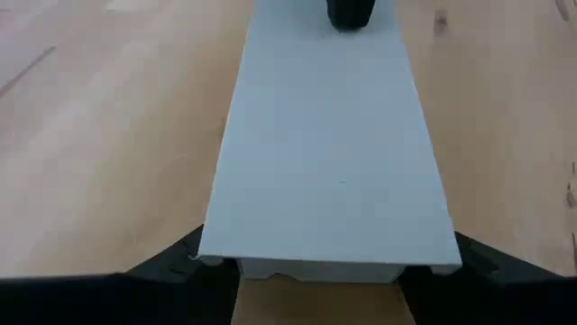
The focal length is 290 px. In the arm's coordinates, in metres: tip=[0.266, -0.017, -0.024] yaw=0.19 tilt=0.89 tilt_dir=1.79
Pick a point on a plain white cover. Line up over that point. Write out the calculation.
Plain white cover: pixel (329, 195)
Spot straight below the gripper: (317, 215)
Error right in the picture ≈ 0.001 m
Error up in the picture ≈ -0.010 m (as if seen from straight overhead; perspective puts the point's pixel above the landing spot)
Picture right, in the arm's axes = (cos(yaw), sin(yaw)) = (cos(0.19), sin(0.19)) = (0.982, 0.189)
Picture up, in the arm's axes = (-sin(yaw), cos(yaw)) = (-0.189, 0.982)
Move = error right * picture right + error up * picture up = 0.001 * (0.982, 0.189) + (-0.010) * (-0.189, 0.982) = (0.003, -0.010) m
New position = tip + move = (0.266, -0.017) + (0.003, -0.010) = (0.269, -0.027) m
Length of the move = sqrt(0.003^2 + (-0.010)^2) = 0.010 m
Lined up already (within 0.02 m)? 0.010 < 0.02, so yes
